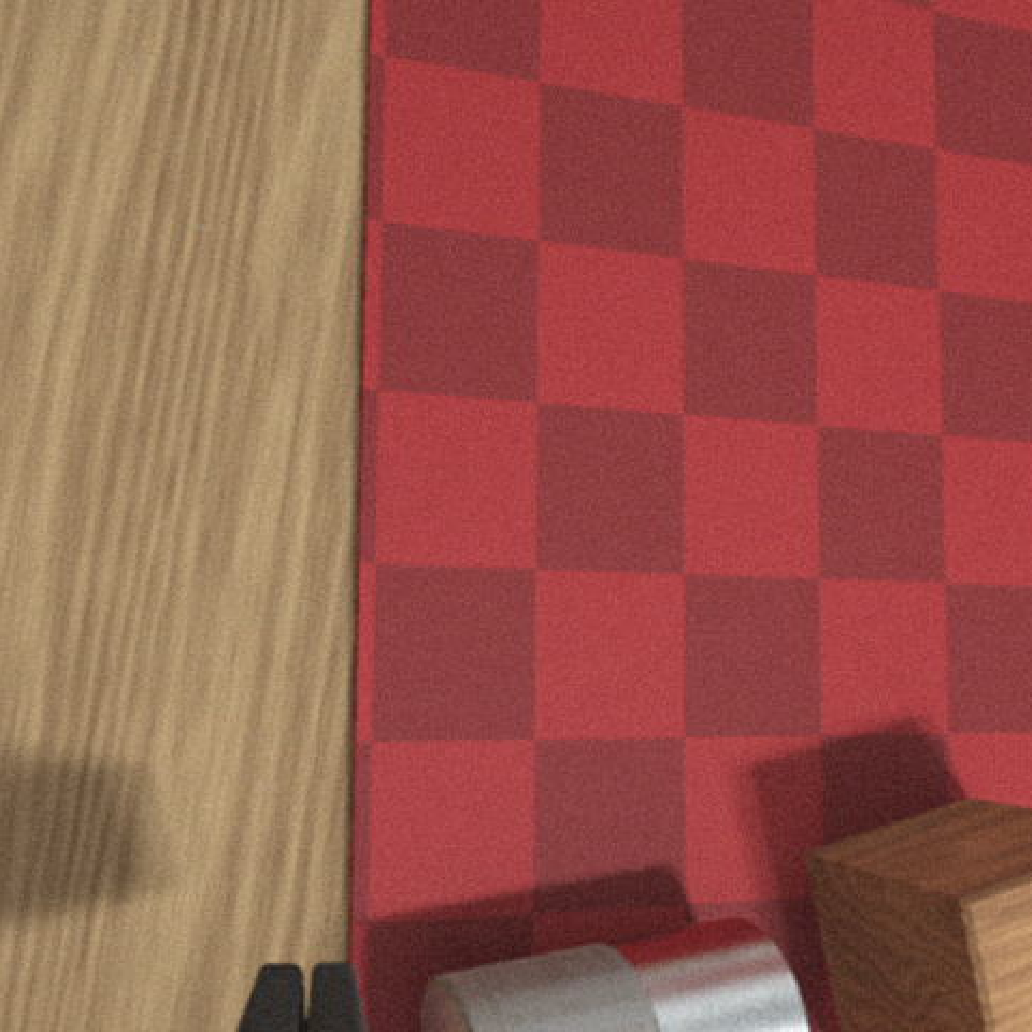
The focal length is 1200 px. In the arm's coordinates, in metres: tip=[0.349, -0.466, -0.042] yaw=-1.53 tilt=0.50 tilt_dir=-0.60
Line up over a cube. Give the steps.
Cube: at (996, 925)
Spot straight below the gripper: (247, 931)
Error right in the image ≈ 0.099 m
Error up in the image ≈ 0.001 m
Image right, in the arm's axes = (cos(yaw), sin(yaw)) = (cos(-1.53), sin(-1.53)) = (0.041, -0.999)
Image up, in the arm's axes = (-sin(yaw), cos(yaw)) = (0.999, 0.041)
Move = error right * image right + error up * image up = 0.099 * (0.041, -0.999) + 0.001 * (0.999, 0.041) = (0.005, -0.099) m
Goal = tip + move = (0.349, -0.466) + (0.005, -0.099) = (0.354, -0.565) m
Distance to move = sqrt(0.005^2 + (-0.099)^2) = 0.099 m
Already lined up (within 0.02 m)? 0.099 >= 0.02, so no
